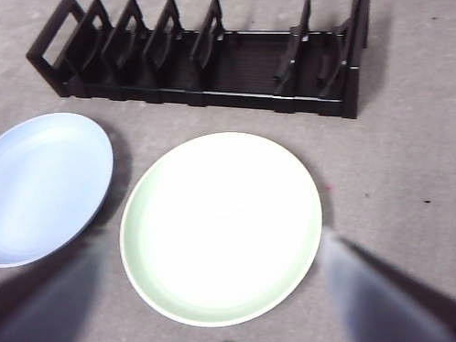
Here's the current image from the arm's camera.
1. What depth does the camera see the plate seen at (220,237) at (metres)? A rough figure will do.
0.41m
